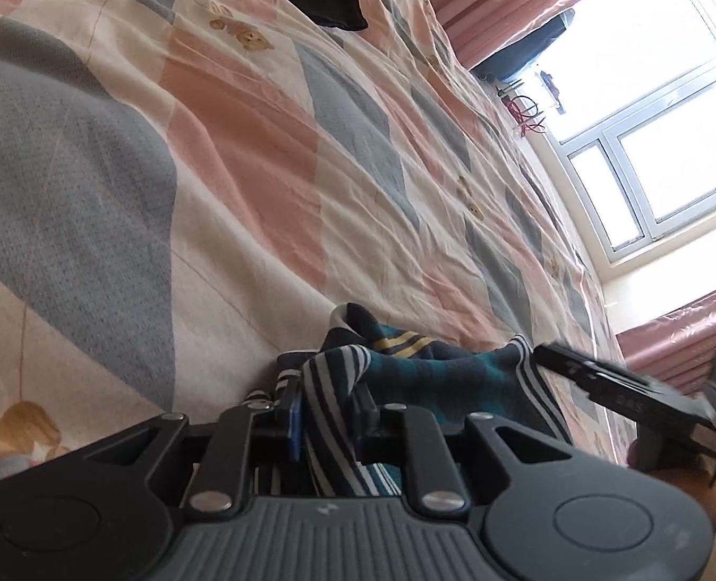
- Say whether the surface at (508, 244) sits closer to the lens than the patchwork bedspread at (239, 166) does. Return a boolean.
- false
- Between the patchwork bedspread at (239, 166) and the surface at (502, 274), what's the distance? Measure in millimetres.
- 358 mm
- Give me the range from the camera to the surface at (82, 133). Measure in millimetres.
- 124 mm
- Let me check the distance from the surface at (582, 198) to the surface at (549, 115). Measure in millimetres.
- 581 mm
- Can you see whether the surface at (549, 115) or the surface at (502, 274) is farther from the camera?
- the surface at (549, 115)
- Let me know the depth of the surface at (179, 47). Measure in millimetres.
- 202 mm
